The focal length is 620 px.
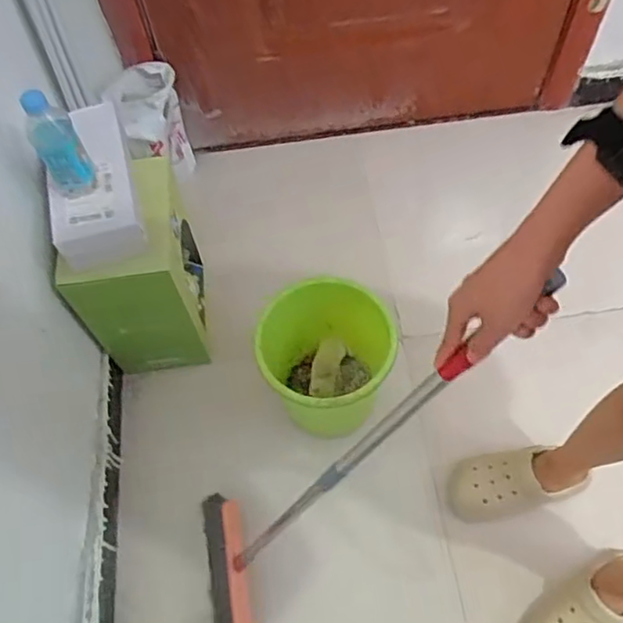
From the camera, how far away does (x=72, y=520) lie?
3.323ft

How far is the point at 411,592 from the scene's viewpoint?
3.498 feet

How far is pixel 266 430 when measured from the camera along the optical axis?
4.125 feet

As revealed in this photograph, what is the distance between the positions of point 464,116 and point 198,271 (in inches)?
32.64

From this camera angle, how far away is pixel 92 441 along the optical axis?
1.088 m

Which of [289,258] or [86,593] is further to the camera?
[289,258]

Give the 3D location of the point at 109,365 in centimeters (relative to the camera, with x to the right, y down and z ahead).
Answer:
(-39.6, 10.6, 120.4)

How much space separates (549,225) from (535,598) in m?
0.852

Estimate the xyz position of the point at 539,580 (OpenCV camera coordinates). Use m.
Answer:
(0.391, 0.461, 1.055)

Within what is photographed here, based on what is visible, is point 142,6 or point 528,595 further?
point 142,6

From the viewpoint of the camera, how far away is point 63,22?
1.170 metres

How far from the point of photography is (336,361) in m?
1.244

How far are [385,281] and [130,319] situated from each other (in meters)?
0.609

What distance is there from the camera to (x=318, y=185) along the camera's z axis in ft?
5.192

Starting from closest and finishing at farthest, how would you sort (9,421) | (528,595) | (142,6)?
1. (9,421)
2. (528,595)
3. (142,6)

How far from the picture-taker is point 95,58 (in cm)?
127.0

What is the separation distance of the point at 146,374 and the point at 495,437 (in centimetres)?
73.8

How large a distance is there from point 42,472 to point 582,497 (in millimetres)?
917

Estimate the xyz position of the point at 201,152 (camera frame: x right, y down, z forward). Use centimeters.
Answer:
(-28.3, -41.0, 158.5)

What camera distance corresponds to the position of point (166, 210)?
1197 mm

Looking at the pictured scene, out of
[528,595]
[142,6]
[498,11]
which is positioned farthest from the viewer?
[498,11]

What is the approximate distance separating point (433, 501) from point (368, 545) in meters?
0.143

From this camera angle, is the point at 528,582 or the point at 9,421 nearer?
the point at 9,421
